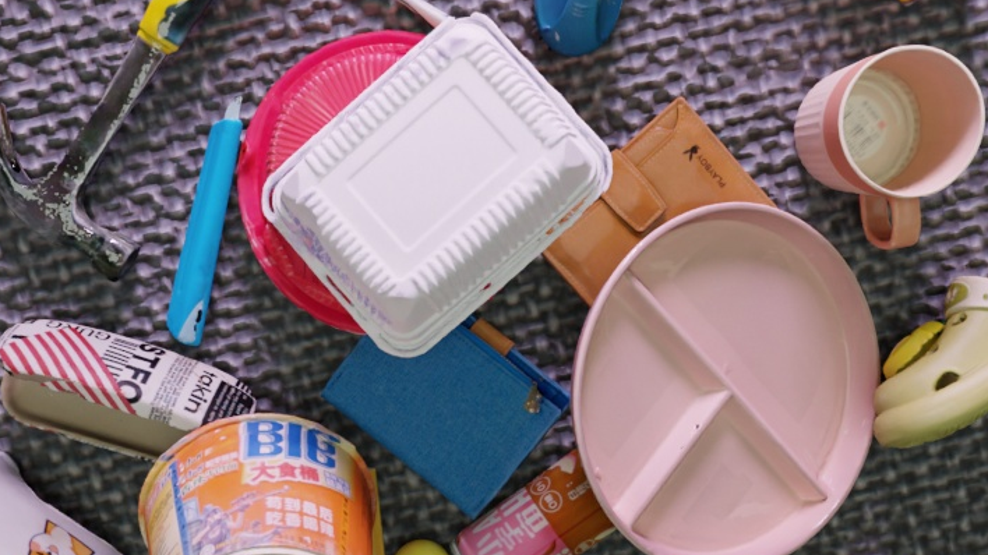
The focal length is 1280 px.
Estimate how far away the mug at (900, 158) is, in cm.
76.8
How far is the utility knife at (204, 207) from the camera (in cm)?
81.4
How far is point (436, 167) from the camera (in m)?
0.682
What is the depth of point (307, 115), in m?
0.743
